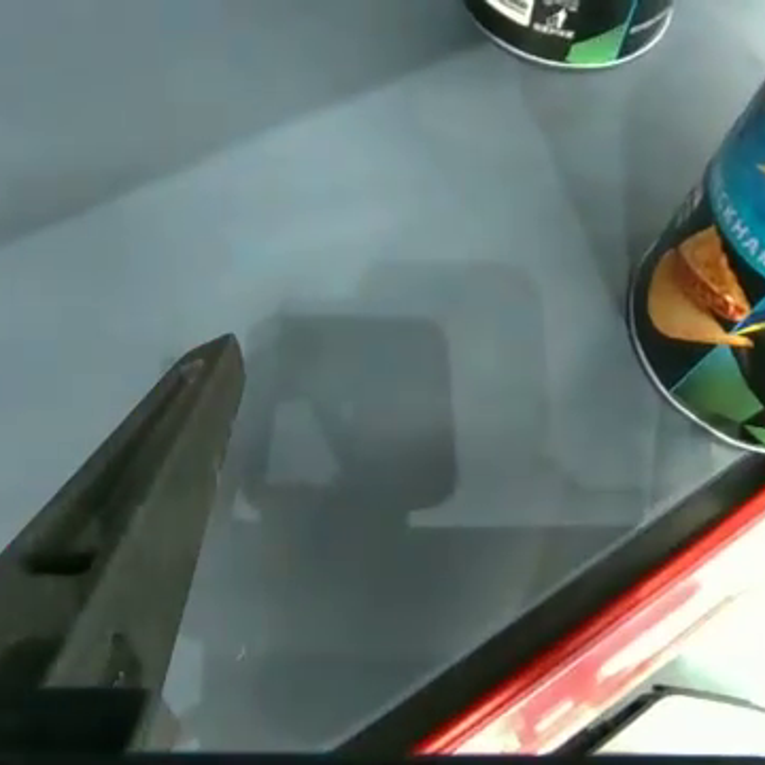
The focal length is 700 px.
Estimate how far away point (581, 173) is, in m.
0.196
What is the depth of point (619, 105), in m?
0.206
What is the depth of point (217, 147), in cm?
18.9
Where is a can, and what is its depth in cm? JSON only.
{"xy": [566, 32], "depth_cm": 19.7}
